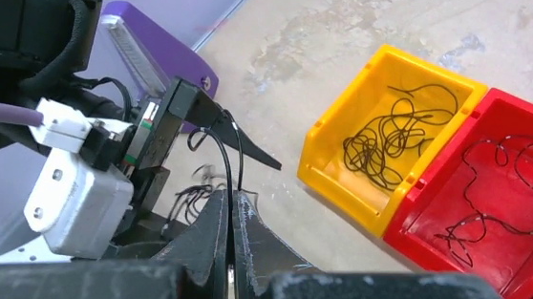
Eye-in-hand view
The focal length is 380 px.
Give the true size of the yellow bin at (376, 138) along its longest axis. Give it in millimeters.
It's about 183 millimeters long.
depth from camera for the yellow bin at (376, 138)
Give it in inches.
Around 18.1 inches.
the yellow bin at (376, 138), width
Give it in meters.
Around 0.118 meters, I'd say.
